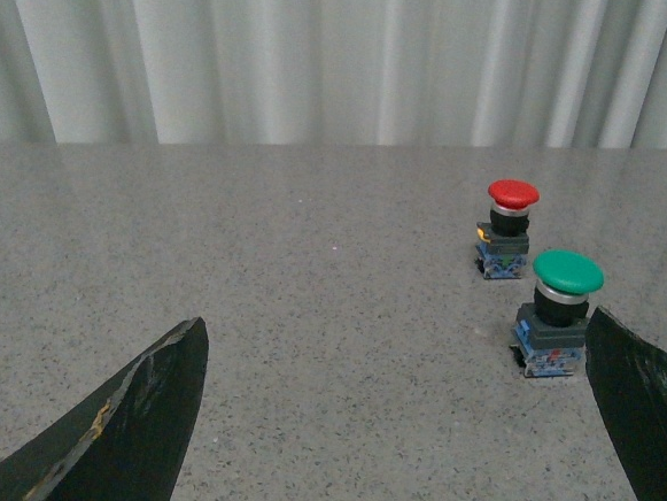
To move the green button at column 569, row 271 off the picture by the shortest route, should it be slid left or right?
right
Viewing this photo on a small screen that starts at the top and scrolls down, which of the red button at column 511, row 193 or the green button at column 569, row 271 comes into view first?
the red button
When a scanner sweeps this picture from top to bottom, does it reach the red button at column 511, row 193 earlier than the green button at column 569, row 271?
yes
